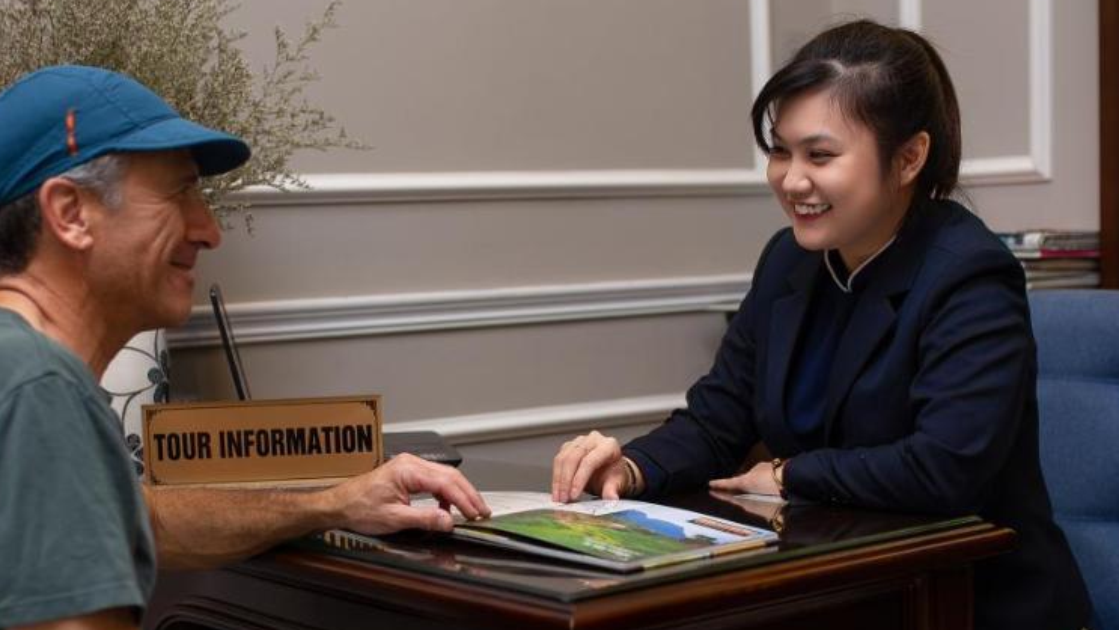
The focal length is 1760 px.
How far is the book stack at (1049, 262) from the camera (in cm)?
325.4
